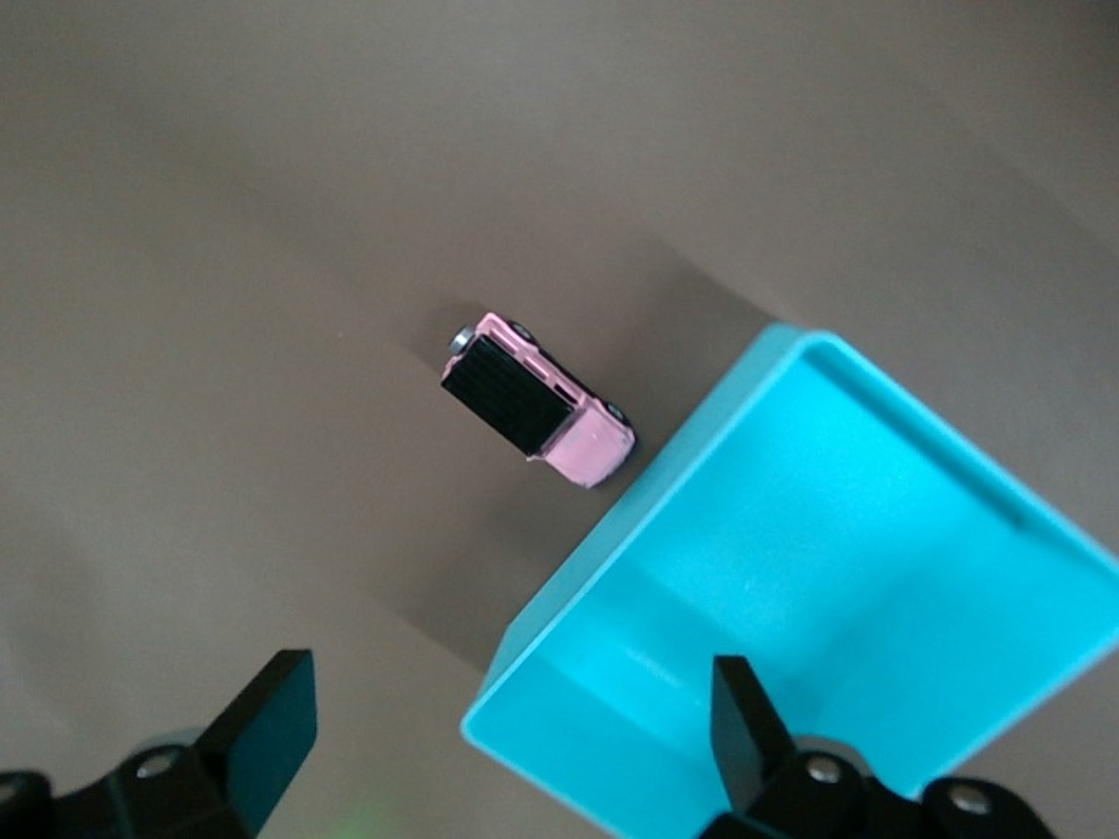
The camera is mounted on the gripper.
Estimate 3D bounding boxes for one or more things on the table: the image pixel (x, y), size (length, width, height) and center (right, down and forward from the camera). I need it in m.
1. pink toy car: [497, 367], [0.126, 0.053, 0.043], [-0.011, -0.013, 0.424] m

